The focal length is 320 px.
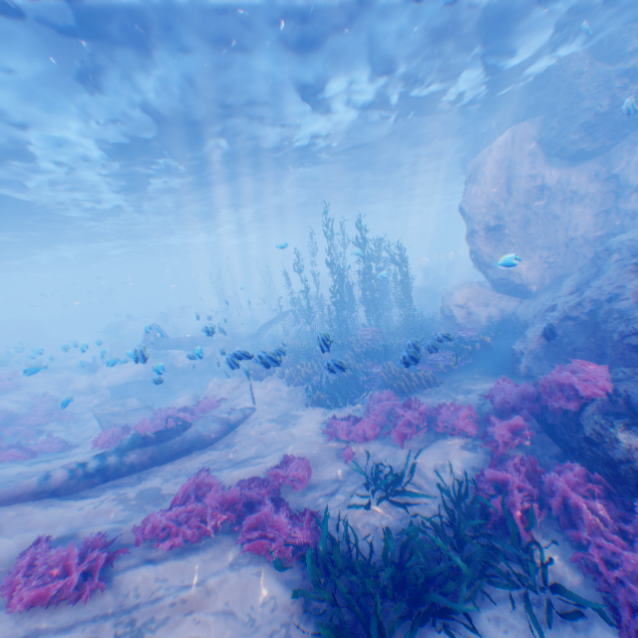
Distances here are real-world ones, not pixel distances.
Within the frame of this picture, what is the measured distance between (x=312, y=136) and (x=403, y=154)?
8.69 metres

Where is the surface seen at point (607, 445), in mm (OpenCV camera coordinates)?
(4877, 2131, 5391)

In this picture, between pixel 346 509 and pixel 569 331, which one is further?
pixel 569 331

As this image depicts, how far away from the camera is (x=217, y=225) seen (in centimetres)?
3781

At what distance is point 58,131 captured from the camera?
13.6 m

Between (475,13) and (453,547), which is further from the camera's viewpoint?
(475,13)

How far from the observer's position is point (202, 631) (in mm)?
4582

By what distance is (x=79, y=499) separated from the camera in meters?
7.39

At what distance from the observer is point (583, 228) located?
44.7ft

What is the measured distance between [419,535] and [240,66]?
1493 centimetres

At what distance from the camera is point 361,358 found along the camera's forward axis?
14344mm

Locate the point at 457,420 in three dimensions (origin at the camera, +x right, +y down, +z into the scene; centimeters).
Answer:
(350, 256, 809)

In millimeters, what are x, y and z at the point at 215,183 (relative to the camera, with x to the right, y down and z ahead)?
(-7525, -9852, 23266)

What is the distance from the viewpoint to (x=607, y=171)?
13.6 m

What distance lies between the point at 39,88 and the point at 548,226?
67.9 feet

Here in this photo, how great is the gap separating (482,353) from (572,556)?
27.4ft

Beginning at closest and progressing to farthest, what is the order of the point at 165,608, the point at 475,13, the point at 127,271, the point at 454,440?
1. the point at 165,608
2. the point at 454,440
3. the point at 475,13
4. the point at 127,271

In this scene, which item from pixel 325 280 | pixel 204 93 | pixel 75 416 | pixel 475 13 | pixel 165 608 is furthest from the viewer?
pixel 325 280

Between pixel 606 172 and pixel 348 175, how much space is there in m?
17.2

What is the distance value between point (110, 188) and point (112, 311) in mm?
44370

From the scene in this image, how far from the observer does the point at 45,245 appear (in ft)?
111

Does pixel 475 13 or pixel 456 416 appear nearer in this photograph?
pixel 456 416

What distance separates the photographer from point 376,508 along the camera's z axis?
21.9 feet
